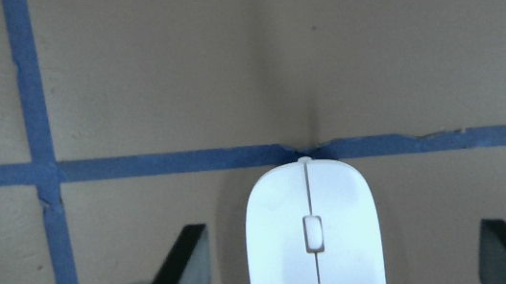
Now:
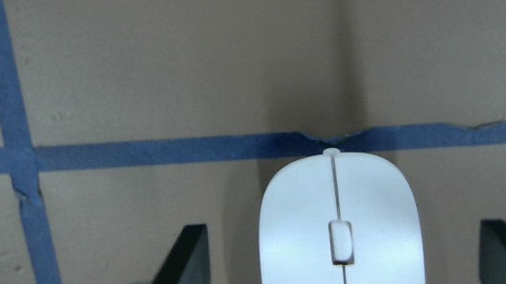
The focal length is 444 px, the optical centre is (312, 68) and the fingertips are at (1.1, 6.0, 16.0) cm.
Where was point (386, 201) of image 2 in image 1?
[350, 199]
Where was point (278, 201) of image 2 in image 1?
[261, 202]
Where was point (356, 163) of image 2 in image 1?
[325, 168]
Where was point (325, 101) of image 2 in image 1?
[299, 118]
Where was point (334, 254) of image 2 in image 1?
[308, 244]
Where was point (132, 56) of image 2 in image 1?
[140, 84]
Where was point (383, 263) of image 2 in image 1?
[348, 250]
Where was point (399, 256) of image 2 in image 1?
[362, 245]
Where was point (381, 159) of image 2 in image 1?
[346, 165]
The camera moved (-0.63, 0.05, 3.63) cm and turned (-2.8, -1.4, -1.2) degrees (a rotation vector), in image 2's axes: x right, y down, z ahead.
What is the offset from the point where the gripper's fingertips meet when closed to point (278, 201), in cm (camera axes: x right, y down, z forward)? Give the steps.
In image 1: (261, 202)
Lens distortion: small
Corrected for the turn = (261, 202) rotated by (2.8, 1.4, 1.2) degrees = (270, 177)
Parallax in y = 177 - 201 = -24 px
Pixels from centre = 177 - 68 = 109 px
Depth = (focal length · move down - pixels from centre · move ahead) / parallax = (444 · 0.05 - 109 · 3.63) / (-24) = (22.2 - 395.67) / (-24) = -373.47 / (-24) = 15.6 cm
Right of the camera = (x - centre x) · depth / focal length = (278 - 312) · 15.6 / 444 = -1.2 cm
Down from the camera = (y - centre y) · depth / focal length = (201 - 68) · 15.6 / 444 = 4.7 cm
From the fingertips = (right, down, depth) - fingertips = (-1.2, 4.7, 15.6) - (1.1, 6.0, 16.0) = (-2.3, -1.3, -0.4) cm
Between the fingers? maybe
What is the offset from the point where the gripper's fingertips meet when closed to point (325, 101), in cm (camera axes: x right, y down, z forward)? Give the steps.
In image 1: (299, 118)
Lens distortion: small
Corrected for the turn = (299, 118) rotated by (2.8, 1.4, 1.2) degrees = (309, 96)
Parallax in x = 309 - 325 = -16 px
Pixels from centre = 309 - 312 = -3 px
Depth = (focal length · move right - pixels from centre · move ahead) / parallax = (444 · (-0.63) - (-3) · 3.63) / (-16) = (-279.72 - (-10.89)) / (-16) = -268.83 / (-16) = 16.8 cm
Right of the camera = (x - centre x) · depth / focal length = (325 - 312) · 16.8 / 444 = 0.5 cm
Down from the camera = (y - centre y) · depth / focal length = (101 - 68) · 16.8 / 444 = 1.2 cm
From the fingertips = (right, down, depth) - fingertips = (0.5, 1.2, 16.8) - (1.1, 6.0, 16.0) = (-0.6, -4.8, 0.8) cm
Between the fingers? no
